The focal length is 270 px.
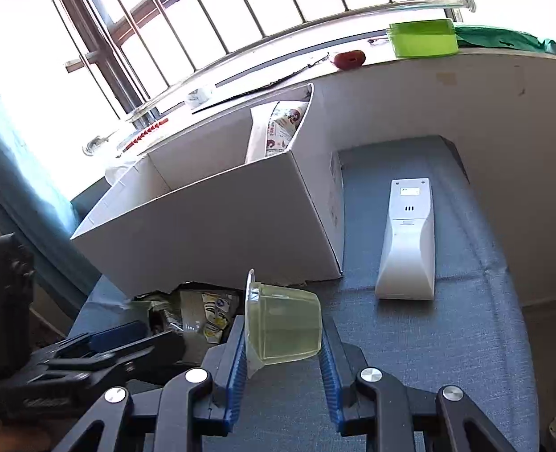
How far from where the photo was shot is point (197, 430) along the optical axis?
5.4cm

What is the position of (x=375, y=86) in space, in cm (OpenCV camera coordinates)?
(13.3, -19.6, 32.8)

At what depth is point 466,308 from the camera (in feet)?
0.506

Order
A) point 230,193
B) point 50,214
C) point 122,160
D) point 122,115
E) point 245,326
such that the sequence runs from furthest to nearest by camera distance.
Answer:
1. point 122,115
2. point 50,214
3. point 122,160
4. point 230,193
5. point 245,326

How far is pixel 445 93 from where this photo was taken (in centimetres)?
30.1

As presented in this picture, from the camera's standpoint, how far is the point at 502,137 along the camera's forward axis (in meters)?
0.306

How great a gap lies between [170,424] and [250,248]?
164mm

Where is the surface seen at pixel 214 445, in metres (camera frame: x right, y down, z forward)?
(-0.048, 0.157, 0.147)

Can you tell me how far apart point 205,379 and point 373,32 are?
96.4cm

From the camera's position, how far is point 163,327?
0.180 metres

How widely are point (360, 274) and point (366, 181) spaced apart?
141 mm

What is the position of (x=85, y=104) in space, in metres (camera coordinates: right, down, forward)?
(-0.687, -0.458, 0.737)

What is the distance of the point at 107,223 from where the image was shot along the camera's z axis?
0.219m

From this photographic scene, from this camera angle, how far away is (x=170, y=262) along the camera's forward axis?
23.9 centimetres

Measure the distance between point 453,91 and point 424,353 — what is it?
0.347 meters

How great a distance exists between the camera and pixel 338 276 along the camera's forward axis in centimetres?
22.3

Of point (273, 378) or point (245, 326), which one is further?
point (273, 378)

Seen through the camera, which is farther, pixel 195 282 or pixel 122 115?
pixel 122 115

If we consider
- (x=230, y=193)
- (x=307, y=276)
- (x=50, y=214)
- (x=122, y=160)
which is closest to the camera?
(x=230, y=193)

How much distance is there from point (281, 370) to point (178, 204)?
142 millimetres

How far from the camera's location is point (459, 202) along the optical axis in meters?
0.231

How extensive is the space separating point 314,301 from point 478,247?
0.174 metres

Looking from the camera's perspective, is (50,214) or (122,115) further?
(122,115)
